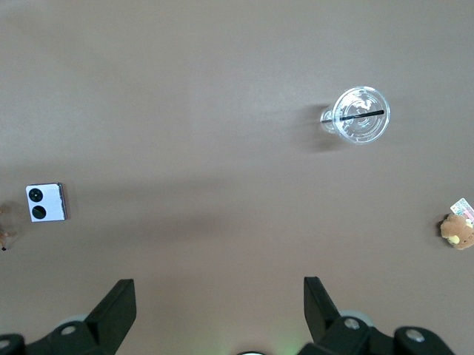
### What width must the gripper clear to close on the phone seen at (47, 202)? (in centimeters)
Close to 8.1 centimeters.

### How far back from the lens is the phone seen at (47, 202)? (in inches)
The camera is 25.0 inches from the phone seen at (47, 202).

